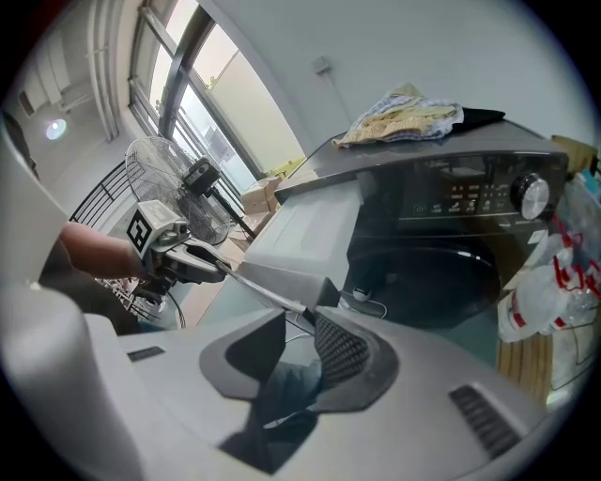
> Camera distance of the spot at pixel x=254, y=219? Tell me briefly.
About 1.385 m.
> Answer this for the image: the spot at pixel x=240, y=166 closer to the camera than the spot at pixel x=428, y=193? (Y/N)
N
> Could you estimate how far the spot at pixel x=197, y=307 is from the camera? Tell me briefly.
It's roughly 1.681 m from the lens.
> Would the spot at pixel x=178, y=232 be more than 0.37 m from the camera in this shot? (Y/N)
N
